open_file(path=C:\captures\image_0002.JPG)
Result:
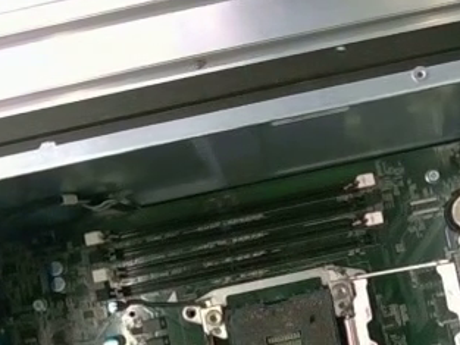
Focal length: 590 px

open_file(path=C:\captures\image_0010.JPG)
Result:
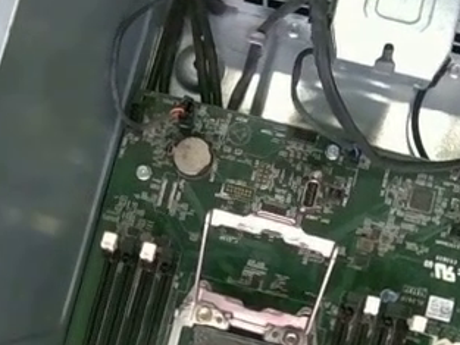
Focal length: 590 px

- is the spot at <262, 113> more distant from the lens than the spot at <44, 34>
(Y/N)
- Y
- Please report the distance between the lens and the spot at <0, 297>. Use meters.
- 0.23 meters
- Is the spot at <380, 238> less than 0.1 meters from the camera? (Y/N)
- N
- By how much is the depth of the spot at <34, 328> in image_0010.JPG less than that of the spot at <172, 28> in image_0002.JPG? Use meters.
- 0.10 meters
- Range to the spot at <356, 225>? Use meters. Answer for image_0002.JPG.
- 0.31 meters
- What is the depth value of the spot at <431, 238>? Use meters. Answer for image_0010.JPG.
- 0.30 meters
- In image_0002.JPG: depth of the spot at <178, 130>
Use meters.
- 0.18 meters
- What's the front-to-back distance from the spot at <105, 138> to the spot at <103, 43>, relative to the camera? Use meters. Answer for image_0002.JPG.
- 0.19 meters
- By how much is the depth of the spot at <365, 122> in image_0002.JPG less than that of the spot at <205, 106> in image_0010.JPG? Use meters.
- 0.07 meters
